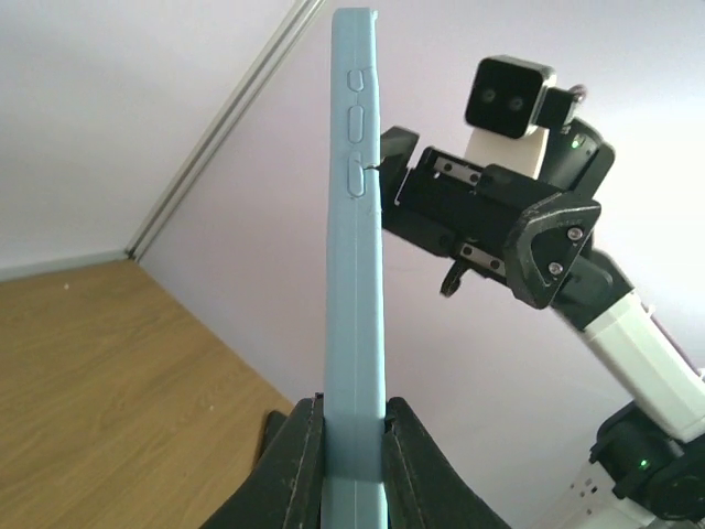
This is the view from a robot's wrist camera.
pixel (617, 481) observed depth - 437 millimeters
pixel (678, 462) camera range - 405 millimeters
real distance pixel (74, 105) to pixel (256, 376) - 502 millimeters
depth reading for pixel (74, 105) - 497 millimeters
